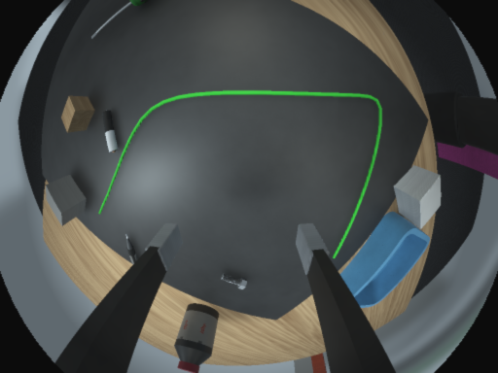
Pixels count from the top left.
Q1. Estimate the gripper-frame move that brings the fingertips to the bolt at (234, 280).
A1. 0.4 inches to the left, 3.8 inches down and 1.6 inches forward

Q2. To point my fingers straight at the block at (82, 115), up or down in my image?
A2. up

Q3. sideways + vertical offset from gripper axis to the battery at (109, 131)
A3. 5.2 inches to the left and 2.9 inches up

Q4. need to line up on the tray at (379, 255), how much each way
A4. 5.9 inches to the right and 2.1 inches down

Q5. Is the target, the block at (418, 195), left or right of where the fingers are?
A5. right

